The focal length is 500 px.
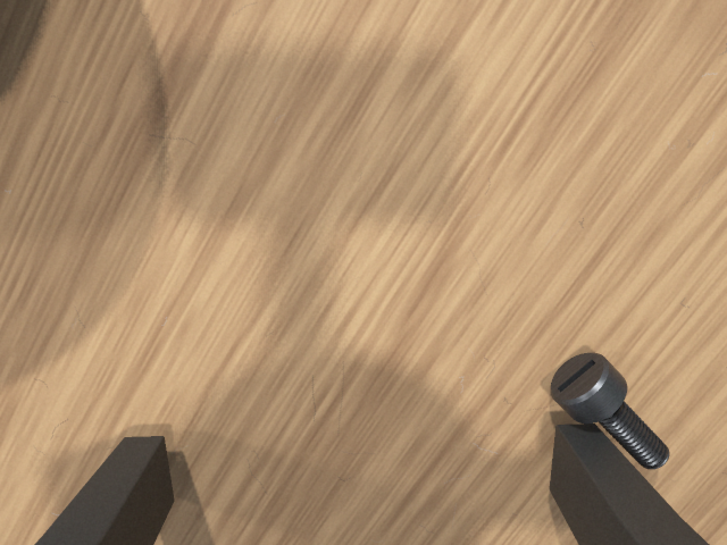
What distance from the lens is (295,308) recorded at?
4.62 inches

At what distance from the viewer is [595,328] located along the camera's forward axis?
4.76 inches

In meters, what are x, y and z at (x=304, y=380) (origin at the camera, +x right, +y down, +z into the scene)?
(-0.014, 0.027, 0.122)

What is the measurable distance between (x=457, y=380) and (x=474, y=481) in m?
0.03

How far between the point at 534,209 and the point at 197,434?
98 millimetres

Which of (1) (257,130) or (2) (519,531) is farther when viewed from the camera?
(2) (519,531)

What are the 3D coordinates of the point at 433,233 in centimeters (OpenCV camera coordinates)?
(1.6, -0.9, 11.4)

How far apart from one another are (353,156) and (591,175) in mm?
53

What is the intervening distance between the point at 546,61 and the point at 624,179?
0.03 metres

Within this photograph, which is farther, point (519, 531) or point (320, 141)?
point (519, 531)

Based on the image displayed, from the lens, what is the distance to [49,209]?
110mm

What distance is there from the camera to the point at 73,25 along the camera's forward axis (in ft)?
0.33

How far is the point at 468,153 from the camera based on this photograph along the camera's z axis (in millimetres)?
109

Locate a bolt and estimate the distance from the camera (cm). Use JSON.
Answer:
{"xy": [600, 400], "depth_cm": 10.9}

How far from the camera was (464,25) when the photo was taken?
0.10m

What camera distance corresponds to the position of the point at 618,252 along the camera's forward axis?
116mm

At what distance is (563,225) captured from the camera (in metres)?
0.11
